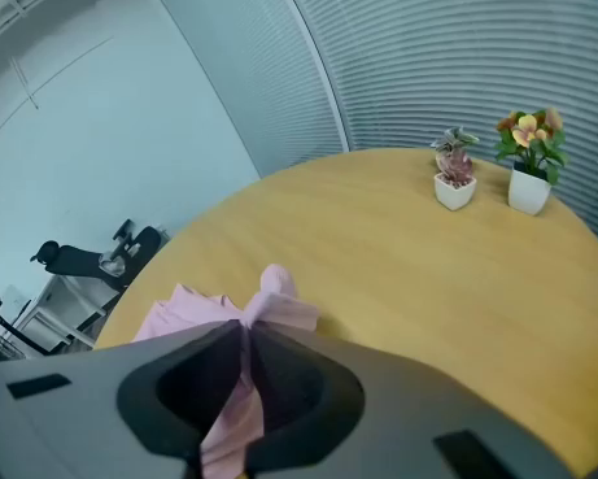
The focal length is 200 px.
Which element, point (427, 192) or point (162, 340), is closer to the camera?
point (162, 340)

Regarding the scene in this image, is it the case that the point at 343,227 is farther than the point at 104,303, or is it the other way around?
the point at 104,303

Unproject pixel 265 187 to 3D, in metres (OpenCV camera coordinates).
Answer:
(-0.098, -0.156, 0.570)

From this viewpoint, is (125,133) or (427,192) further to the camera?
(125,133)

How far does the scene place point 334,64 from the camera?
60.7 centimetres

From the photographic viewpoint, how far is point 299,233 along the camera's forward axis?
374 mm

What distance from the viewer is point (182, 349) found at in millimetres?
63

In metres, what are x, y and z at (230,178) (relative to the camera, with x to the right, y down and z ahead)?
(-0.635, -0.581, 1.713)

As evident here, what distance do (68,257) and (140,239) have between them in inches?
25.31

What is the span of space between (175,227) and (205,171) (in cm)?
63.2

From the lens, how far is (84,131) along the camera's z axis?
2.717 feet

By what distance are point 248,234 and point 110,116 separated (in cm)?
171.3

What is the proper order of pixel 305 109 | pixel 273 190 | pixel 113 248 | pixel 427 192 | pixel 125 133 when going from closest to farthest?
pixel 427 192, pixel 273 190, pixel 305 109, pixel 125 133, pixel 113 248

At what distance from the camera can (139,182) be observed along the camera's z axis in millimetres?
1279

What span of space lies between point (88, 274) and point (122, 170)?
2.993ft

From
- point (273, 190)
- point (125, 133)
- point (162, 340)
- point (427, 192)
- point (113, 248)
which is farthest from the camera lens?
point (113, 248)

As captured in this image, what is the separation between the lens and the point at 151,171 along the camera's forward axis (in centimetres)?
129.9

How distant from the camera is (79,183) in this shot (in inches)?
37.76

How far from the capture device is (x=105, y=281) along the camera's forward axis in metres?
1.043

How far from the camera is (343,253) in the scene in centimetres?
31.0

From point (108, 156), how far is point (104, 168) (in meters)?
0.110

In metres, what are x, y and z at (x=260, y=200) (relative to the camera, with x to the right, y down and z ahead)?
(-0.104, -0.106, 0.519)

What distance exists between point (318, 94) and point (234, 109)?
0.875 meters
